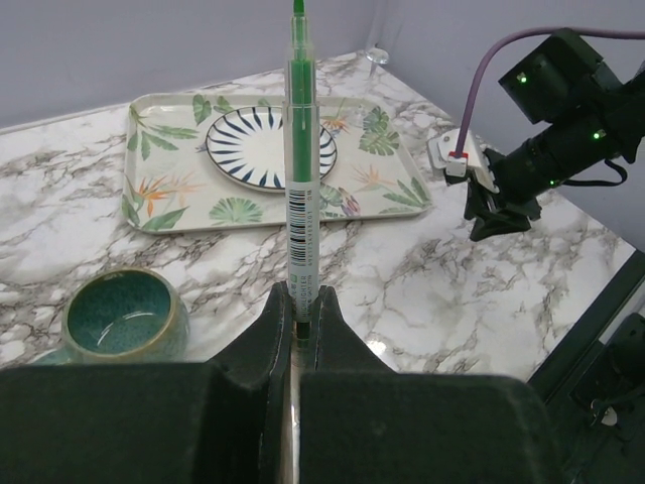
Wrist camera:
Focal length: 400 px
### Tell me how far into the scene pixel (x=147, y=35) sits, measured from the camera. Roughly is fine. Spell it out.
sixty-two centimetres

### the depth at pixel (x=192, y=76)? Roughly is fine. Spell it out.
seventy-one centimetres

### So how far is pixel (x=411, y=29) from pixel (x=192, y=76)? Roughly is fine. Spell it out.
forty-eight centimetres

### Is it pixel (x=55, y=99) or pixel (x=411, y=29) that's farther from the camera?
pixel (x=411, y=29)

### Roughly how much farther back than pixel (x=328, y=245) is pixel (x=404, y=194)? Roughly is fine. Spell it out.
nine centimetres

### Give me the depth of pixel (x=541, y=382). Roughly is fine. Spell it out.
forty-seven centimetres

